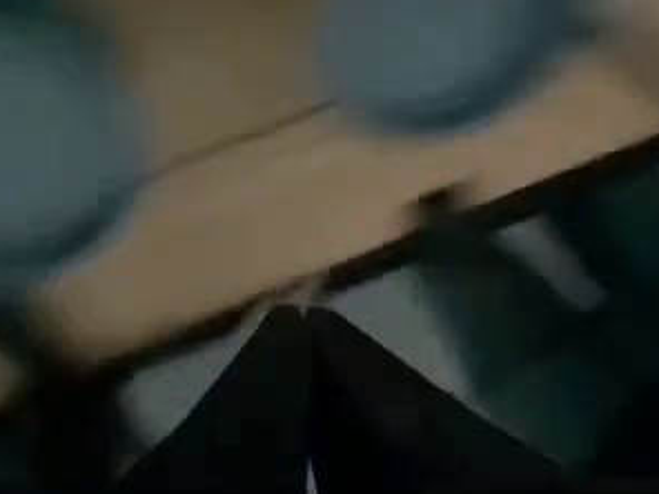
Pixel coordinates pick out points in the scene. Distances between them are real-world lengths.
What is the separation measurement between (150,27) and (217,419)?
0.166m

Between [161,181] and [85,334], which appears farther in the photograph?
[85,334]

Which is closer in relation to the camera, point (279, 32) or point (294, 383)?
point (294, 383)

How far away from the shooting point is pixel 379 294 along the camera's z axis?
33.5 centimetres

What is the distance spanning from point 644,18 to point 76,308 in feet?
0.782

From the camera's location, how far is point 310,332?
9.4cm

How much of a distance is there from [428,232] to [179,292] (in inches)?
4.25

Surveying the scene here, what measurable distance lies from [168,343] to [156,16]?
164 millimetres

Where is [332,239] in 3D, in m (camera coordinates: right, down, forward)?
(0.001, -0.003, 0.301)

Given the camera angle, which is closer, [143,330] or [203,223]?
[203,223]

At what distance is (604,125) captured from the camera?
292 mm

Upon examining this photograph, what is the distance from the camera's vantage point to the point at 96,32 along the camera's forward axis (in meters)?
0.201

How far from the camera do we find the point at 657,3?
0.254 m

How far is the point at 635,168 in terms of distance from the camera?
12.36 inches

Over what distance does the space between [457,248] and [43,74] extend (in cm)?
20.4

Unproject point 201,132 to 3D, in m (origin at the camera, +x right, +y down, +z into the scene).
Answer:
(-0.044, -0.039, 0.240)

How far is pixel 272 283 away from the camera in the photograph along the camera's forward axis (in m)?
0.312

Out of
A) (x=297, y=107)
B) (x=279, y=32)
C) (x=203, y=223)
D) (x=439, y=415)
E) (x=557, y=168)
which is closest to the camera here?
(x=439, y=415)

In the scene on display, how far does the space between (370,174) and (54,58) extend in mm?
139

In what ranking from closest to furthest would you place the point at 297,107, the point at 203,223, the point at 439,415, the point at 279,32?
the point at 439,415 < the point at 279,32 < the point at 297,107 < the point at 203,223

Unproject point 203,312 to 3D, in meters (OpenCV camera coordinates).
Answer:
(-0.056, 0.029, 0.313)

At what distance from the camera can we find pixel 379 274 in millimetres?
322

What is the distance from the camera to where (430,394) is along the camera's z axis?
77mm
